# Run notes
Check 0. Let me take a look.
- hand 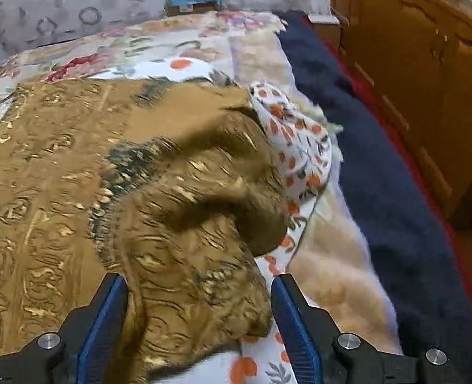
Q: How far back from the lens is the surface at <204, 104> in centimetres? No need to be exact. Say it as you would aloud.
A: Twenty-three centimetres.
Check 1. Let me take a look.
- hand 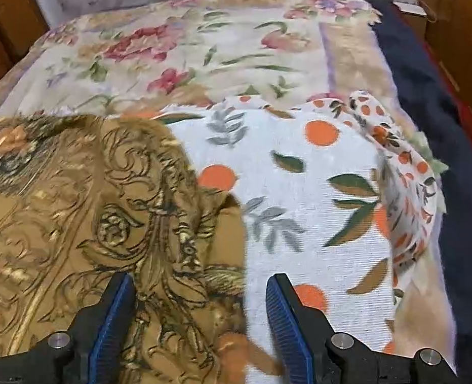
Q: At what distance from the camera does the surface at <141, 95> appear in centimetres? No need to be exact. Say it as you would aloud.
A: Sixty-eight centimetres.
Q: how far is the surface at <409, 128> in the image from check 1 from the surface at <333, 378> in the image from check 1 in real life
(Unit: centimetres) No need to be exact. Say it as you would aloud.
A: Sixty centimetres.
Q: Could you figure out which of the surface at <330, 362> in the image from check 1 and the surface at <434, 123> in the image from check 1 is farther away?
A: The surface at <434, 123> in the image from check 1.
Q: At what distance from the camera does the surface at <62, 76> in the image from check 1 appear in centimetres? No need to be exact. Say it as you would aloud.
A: Eighty-four centimetres.
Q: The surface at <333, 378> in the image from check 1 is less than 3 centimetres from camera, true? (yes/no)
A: No.
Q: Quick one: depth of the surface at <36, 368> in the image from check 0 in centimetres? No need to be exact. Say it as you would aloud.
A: Six centimetres.
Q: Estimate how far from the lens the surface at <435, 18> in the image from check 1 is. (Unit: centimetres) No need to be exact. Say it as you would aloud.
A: One hundred twenty-nine centimetres.
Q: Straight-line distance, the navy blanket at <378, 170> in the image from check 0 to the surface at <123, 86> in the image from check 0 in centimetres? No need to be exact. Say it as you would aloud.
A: Forty-eight centimetres.
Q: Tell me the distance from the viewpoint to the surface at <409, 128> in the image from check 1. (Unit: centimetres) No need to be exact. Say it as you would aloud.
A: Fifty-four centimetres.
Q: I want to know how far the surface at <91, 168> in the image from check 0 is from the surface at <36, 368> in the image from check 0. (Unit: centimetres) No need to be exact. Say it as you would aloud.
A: Fifteen centimetres.
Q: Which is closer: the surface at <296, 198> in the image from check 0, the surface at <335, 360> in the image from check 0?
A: The surface at <335, 360> in the image from check 0.
